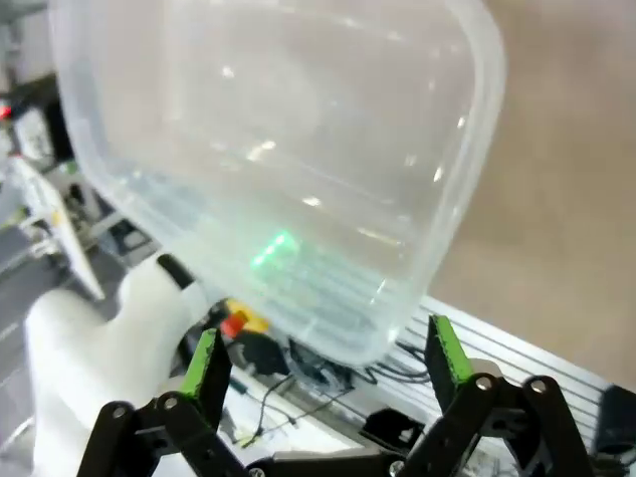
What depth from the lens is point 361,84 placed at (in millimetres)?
216

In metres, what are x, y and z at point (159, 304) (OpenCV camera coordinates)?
(-0.192, 0.080, 0.408)

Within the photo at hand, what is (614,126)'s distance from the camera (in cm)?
13.7

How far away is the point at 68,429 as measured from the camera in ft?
1.068

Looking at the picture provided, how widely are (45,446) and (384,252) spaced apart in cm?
45.4

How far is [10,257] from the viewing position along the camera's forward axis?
10.793 ft

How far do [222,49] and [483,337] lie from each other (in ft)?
1.472

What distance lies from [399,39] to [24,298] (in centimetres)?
435.2

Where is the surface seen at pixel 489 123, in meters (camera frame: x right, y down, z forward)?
(0.095, -0.064, 0.179)

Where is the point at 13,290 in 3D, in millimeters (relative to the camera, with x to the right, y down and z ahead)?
(-3429, 569, 3045)

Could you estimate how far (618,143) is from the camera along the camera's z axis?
140 millimetres

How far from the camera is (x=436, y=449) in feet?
0.249

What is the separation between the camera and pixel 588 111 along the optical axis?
0.143 metres

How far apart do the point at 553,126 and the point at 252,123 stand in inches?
8.73

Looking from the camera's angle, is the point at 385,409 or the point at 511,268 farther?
the point at 385,409

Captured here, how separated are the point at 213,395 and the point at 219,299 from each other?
0.379 m

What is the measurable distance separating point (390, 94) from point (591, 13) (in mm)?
131

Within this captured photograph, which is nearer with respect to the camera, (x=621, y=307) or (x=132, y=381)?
(x=621, y=307)

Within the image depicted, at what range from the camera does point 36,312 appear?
1.176 feet

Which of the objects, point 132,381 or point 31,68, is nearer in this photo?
point 132,381

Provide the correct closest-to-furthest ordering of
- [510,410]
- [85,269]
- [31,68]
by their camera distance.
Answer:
1. [510,410]
2. [85,269]
3. [31,68]

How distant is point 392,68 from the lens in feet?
0.650

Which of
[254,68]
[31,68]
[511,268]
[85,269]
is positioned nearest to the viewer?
[511,268]
